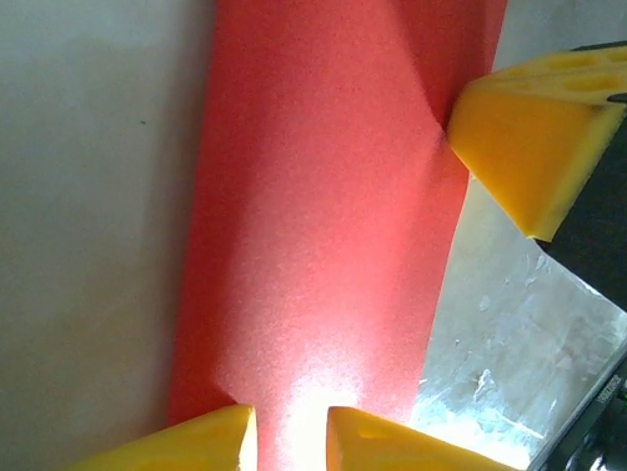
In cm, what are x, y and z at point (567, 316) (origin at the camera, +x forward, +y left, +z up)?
(26.5, -13.5, -4.3)

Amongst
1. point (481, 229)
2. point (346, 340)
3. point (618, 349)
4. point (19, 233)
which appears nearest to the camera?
point (19, 233)

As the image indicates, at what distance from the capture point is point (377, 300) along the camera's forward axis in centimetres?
12.9

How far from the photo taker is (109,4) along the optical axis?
6.6cm

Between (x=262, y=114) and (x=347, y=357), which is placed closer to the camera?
(x=262, y=114)

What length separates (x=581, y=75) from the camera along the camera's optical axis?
0.116m

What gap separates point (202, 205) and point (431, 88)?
0.068 meters

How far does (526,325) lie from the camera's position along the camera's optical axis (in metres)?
0.223

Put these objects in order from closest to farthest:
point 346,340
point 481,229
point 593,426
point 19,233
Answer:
point 19,233 < point 346,340 < point 481,229 < point 593,426

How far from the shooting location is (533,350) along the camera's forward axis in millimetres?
240

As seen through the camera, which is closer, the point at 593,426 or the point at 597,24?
the point at 597,24

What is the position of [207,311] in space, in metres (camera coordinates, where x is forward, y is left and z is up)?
(0.090, 0.020, -0.014)

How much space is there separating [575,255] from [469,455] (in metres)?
0.062

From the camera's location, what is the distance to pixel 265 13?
0.270 ft

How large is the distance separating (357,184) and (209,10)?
4.9 centimetres

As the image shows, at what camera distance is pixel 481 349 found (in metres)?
0.192

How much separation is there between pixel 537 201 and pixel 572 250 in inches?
0.56

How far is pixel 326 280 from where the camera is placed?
0.112m

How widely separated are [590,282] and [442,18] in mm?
71

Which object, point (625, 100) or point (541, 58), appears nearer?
point (625, 100)

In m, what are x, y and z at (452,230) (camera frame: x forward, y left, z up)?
(0.149, -0.041, 0.001)

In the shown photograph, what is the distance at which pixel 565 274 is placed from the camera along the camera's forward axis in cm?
24.1

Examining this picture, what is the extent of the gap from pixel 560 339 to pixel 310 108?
0.231 meters
